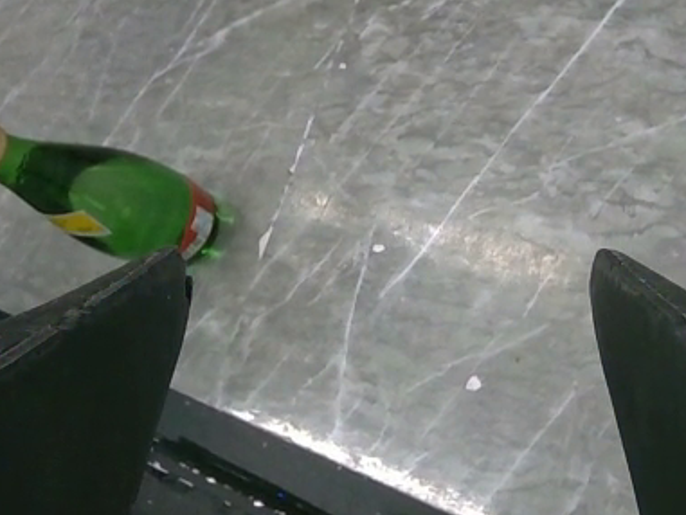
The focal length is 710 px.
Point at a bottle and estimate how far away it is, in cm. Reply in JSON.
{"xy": [116, 200], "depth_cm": 42.5}
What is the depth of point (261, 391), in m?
0.463
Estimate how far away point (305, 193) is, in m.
0.498
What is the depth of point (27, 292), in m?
0.562
